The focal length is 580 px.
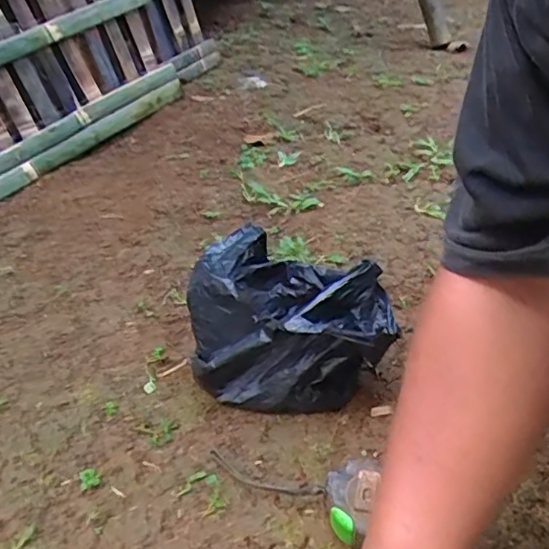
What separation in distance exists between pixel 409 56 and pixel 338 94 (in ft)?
0.940

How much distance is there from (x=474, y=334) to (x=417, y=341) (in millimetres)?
37

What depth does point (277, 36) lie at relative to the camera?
1463 millimetres

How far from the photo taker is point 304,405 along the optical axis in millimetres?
564

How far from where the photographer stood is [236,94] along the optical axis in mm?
1203

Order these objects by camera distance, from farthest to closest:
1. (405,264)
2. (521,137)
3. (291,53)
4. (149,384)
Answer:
(291,53), (405,264), (149,384), (521,137)

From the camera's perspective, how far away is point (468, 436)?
1.116ft

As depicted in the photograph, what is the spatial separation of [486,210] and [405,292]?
400mm

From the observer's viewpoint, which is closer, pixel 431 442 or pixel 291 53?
pixel 431 442

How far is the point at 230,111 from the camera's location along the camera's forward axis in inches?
44.17

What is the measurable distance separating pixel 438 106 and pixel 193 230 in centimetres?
53.3

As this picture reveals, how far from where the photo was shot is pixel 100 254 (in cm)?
81.8

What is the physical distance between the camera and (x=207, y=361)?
1.889 feet

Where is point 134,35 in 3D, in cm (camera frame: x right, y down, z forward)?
(-25.8, -43.9, 106.4)

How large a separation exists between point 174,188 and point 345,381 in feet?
1.630

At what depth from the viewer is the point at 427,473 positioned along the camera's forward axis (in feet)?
1.138

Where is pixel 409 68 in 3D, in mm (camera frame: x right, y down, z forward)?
(294, -449, 1259)

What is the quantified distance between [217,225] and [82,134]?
375mm

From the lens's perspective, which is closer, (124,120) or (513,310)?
(513,310)

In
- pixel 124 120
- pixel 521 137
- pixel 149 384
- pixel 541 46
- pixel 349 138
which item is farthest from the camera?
pixel 124 120

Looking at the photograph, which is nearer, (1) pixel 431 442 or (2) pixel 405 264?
(1) pixel 431 442

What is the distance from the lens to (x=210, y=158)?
1.013 meters

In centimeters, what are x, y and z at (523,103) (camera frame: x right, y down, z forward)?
(11.8, -8.1, 27.4)
